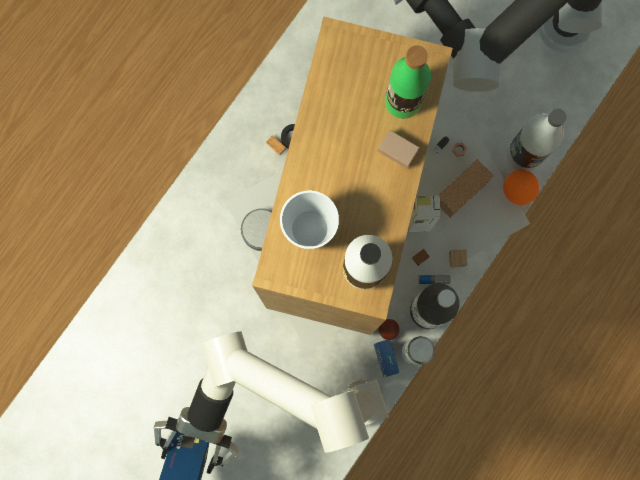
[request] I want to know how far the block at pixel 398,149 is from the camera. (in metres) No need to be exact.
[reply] 1.6
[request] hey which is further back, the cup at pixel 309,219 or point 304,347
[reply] point 304,347
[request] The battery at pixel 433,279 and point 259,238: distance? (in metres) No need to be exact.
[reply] 0.4
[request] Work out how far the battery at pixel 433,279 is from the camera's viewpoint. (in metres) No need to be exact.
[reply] 2.1
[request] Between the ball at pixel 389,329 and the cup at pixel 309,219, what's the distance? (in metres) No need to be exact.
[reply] 0.5
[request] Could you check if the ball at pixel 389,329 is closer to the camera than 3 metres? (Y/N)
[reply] Y
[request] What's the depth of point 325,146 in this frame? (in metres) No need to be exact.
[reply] 1.7
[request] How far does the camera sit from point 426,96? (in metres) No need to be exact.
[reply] 1.7
